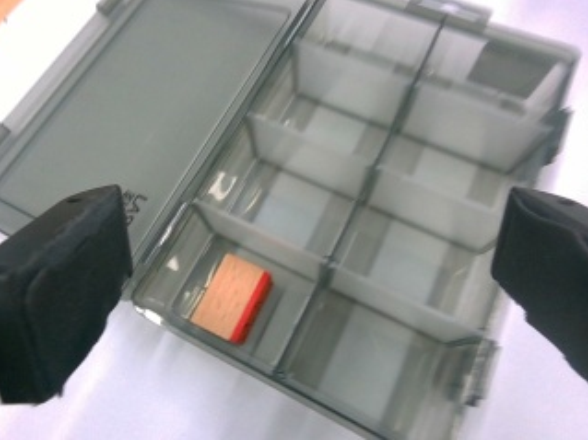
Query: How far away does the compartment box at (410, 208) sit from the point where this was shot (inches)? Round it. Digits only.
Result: 8
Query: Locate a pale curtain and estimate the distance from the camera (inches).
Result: Not visible.
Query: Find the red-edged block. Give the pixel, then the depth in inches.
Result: (238, 299), 7 in
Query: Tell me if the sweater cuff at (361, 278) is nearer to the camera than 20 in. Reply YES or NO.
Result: Sweater cuff not visible.
